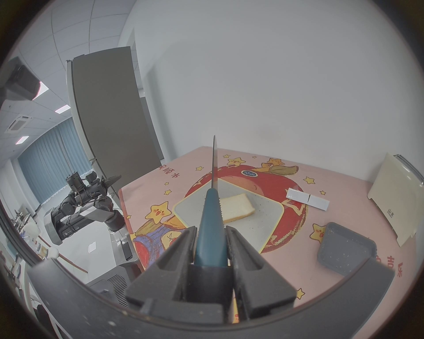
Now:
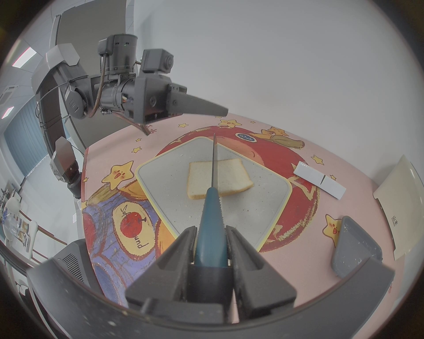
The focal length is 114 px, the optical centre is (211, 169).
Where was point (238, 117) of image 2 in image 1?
[242, 154]
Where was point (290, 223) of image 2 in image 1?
[283, 233]
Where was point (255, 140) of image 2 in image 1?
[256, 175]
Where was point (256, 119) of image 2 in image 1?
[257, 153]
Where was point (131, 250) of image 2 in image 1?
hidden
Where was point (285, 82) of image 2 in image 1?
[274, 120]
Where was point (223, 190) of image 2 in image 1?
[235, 217]
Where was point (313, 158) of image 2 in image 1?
[305, 180]
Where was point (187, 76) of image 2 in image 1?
[195, 122]
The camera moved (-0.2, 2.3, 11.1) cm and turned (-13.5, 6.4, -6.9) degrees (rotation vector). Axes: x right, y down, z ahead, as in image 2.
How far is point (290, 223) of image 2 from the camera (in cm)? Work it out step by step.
Same point in image 1: (283, 233)
Lens distortion: too large to triangulate
Depth: about 14.1 cm
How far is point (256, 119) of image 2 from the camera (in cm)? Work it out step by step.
Same point in image 1: (257, 153)
Lens distortion: too large to triangulate
Depth: about 43.4 cm
